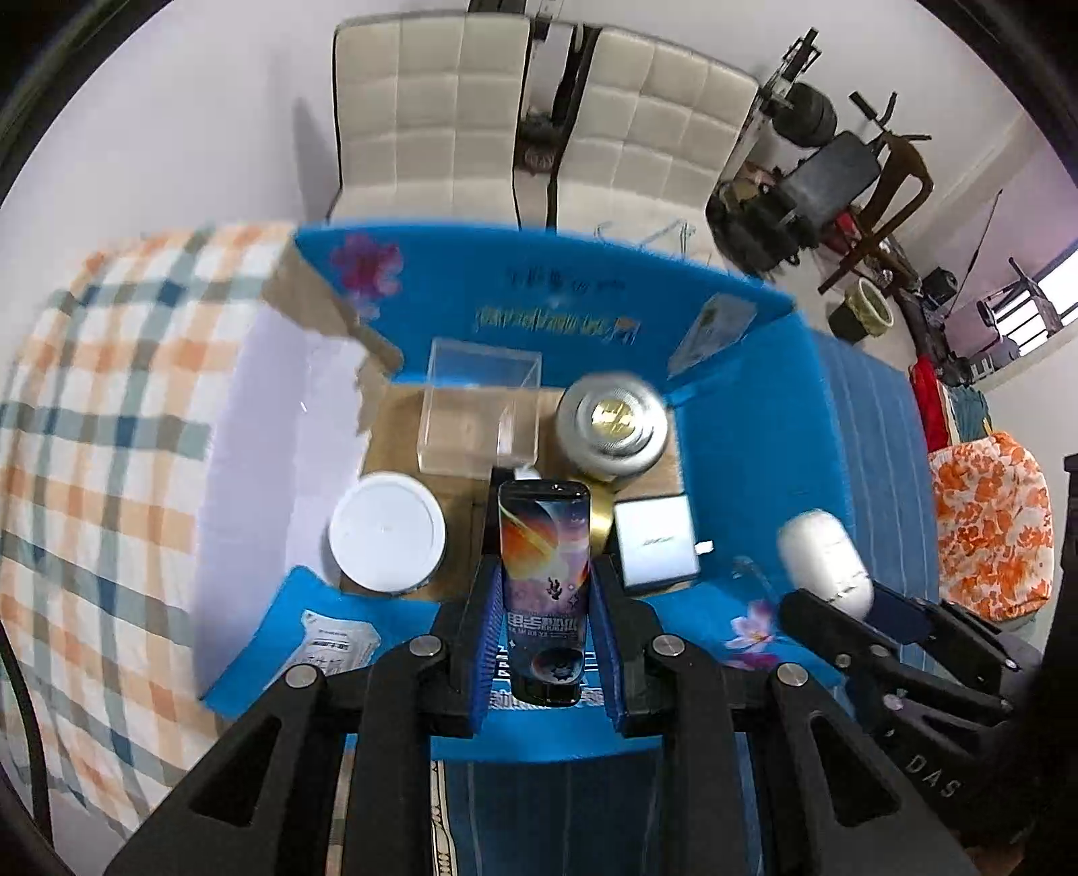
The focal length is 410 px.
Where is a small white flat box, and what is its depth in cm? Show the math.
Pixel: (657, 542)
Endpoints: (650, 499), (663, 585)
Apparent size = √((663 − 650)² + (585 − 499)²) = 87 px
Real size ≈ 5.3 cm
Depth = focal length × real size / apparent size = 410 × 5.3 / 87 = 25.0 cm
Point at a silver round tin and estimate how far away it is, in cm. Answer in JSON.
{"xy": [612, 424], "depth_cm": 23.2}
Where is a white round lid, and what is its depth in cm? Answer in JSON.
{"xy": [387, 529], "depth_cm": 20.7}
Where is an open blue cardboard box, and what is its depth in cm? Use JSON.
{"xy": [741, 459], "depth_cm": 25.7}
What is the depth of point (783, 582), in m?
0.22
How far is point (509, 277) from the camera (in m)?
0.22
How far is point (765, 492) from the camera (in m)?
0.24
